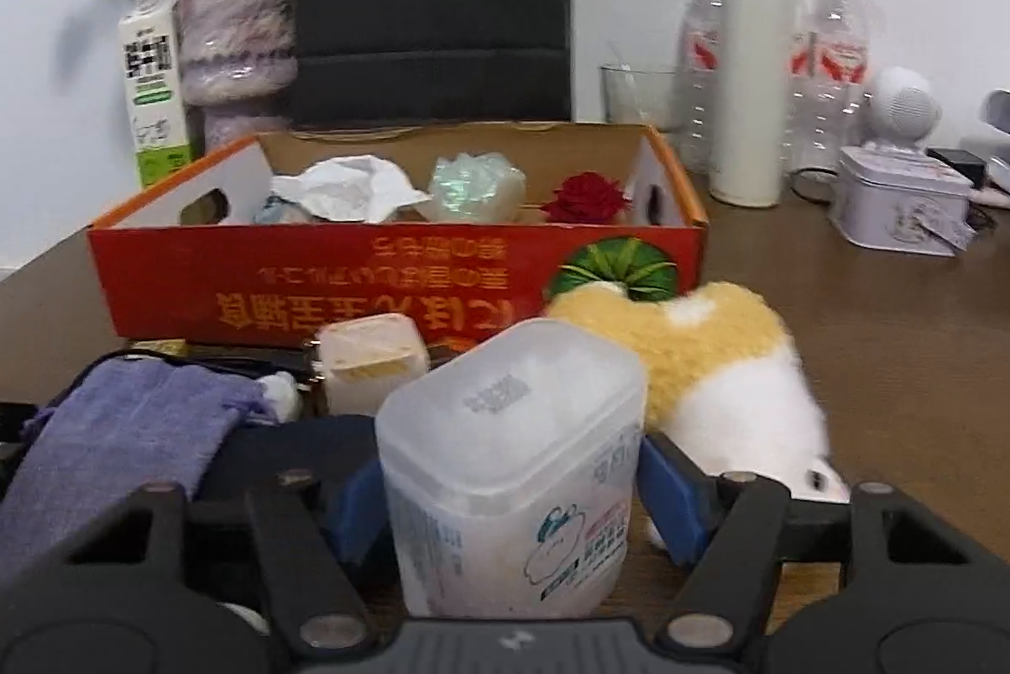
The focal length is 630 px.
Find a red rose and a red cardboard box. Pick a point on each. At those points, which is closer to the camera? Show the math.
Red rose: at (585, 199), depth: about 43.8 cm
Red cardboard box: at (226, 279), depth: about 28.7 cm
Depths: 28.7 < 43.8
Closer: red cardboard box
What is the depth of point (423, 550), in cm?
10.3
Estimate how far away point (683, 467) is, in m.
0.110
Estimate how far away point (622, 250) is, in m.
0.266
